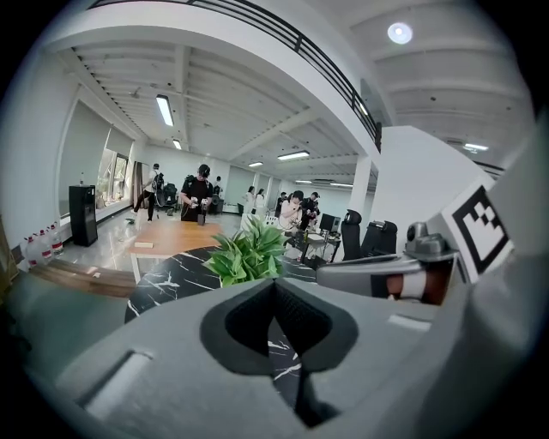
Does the camera see the point at (268, 153) from a shorter distance than the point at (295, 209)? Reply YES or NO. -> NO
From where this photo was taken, how far away is the point at (276, 129) in cm? Round it. Write numbers in words. -> two hundred forty-two centimetres
At what distance from the camera does the point at (196, 112) appear in cm? Round it. Write numbers in words. -> two hundred thirteen centimetres
Distance of the point at (341, 153) from the lens in cm? Round it. Write numbers in words. -> three hundred four centimetres
